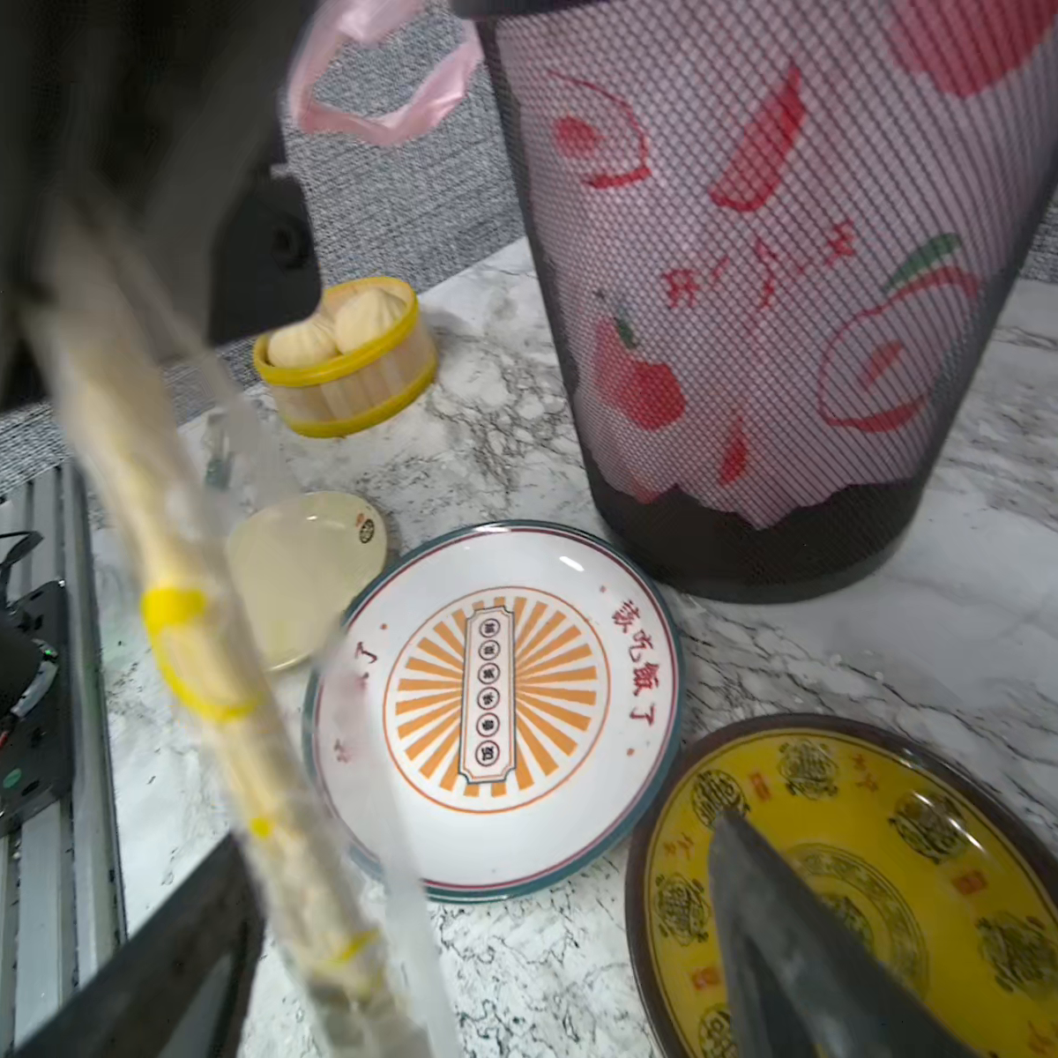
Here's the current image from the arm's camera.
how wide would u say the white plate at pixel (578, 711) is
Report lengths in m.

0.159 metres

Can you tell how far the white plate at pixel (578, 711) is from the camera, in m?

Roughly 0.301 metres from the viewpoint.

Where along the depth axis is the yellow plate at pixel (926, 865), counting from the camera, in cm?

I'd estimate 22.5 centimetres.

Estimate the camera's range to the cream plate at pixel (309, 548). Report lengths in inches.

Close to 17.5 inches.

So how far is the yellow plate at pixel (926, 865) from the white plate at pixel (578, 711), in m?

They're about 0.147 metres apart.

